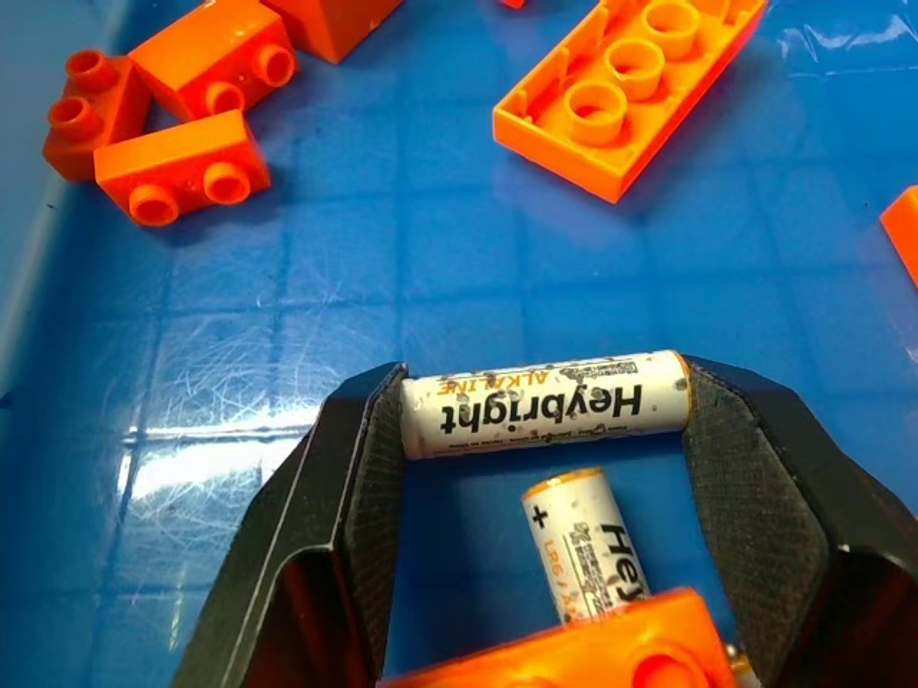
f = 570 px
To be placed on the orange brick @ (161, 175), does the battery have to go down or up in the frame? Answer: up
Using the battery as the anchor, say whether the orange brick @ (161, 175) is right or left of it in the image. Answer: left
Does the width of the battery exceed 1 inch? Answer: no
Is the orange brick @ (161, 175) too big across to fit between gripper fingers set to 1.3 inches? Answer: no
